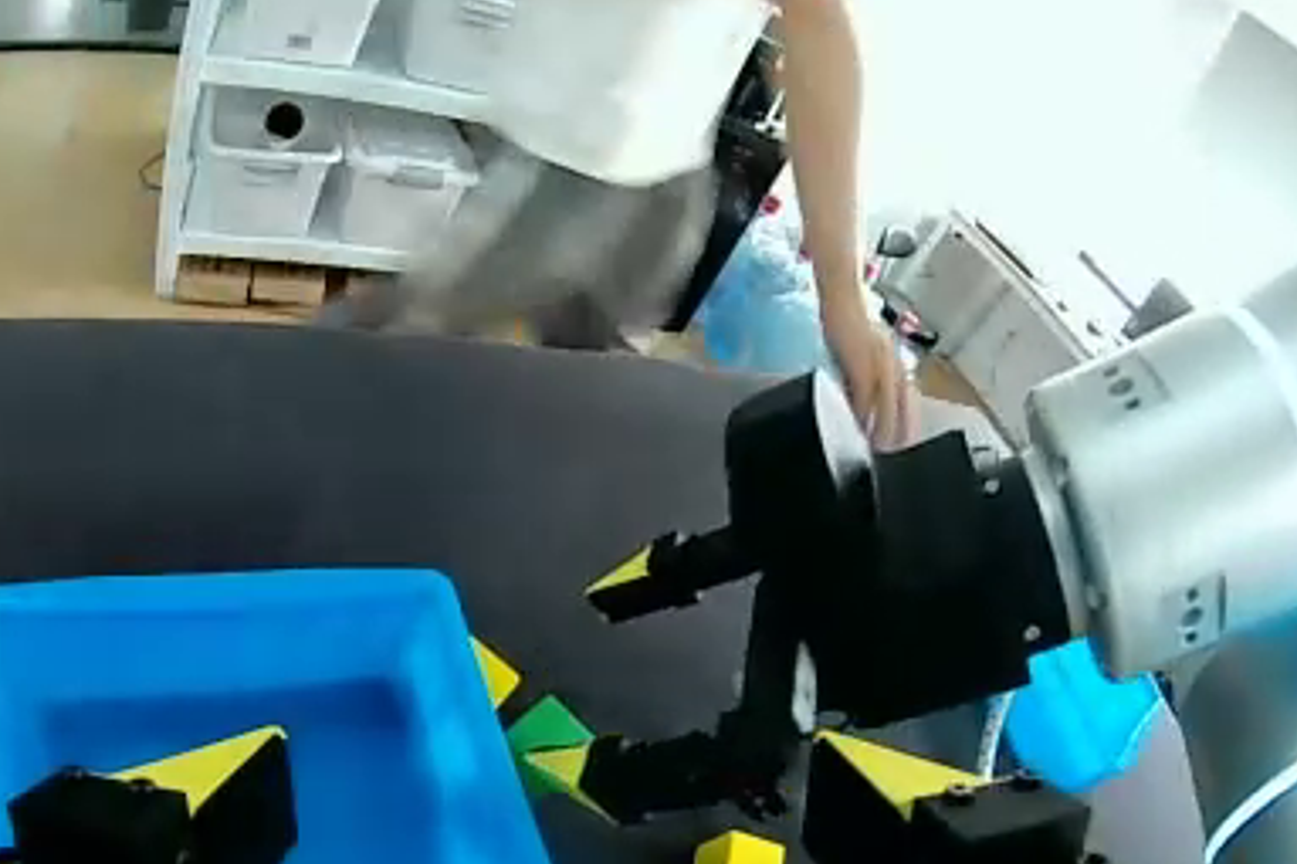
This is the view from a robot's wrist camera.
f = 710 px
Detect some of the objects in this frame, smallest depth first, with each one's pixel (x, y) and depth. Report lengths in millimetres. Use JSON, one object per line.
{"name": "green block", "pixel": [546, 723], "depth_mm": 283}
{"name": "white shelf", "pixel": [374, 79], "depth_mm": 1178}
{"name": "clear plastic storage bin", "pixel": [248, 181], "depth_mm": 1268}
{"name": "clear plastic storage bin", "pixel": [404, 177], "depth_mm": 1382}
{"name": "cardboard box", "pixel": [221, 282], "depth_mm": 1407}
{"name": "white shelf", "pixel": [309, 249], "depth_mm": 1435}

